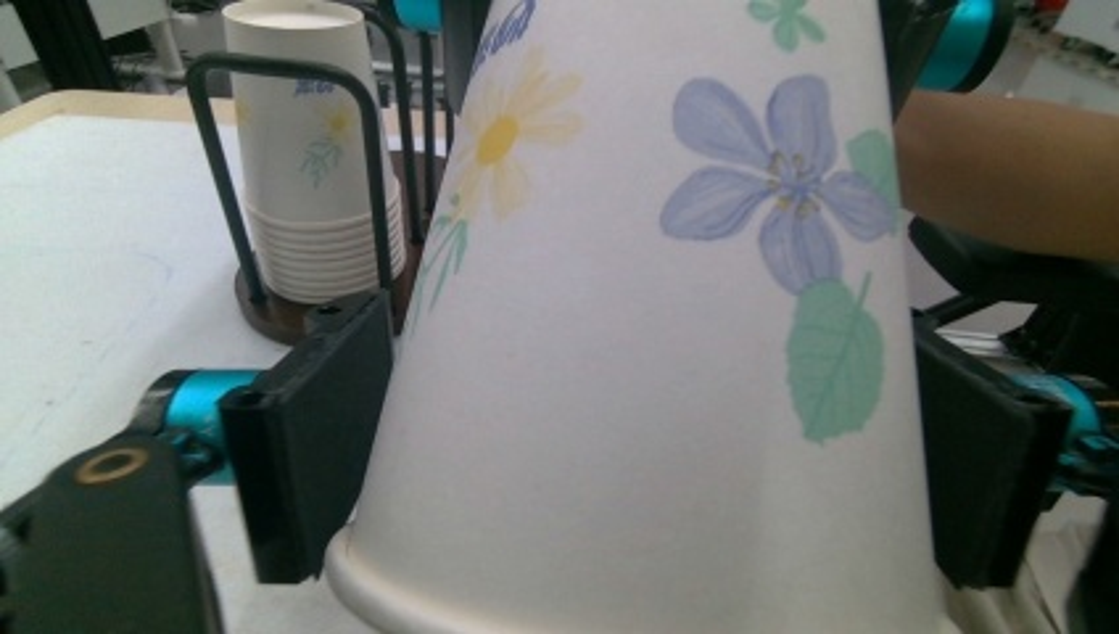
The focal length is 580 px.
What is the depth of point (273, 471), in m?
0.069
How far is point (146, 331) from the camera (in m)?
0.276
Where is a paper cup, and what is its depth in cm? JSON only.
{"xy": [647, 463], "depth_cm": 4.6}
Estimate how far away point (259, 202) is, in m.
0.254
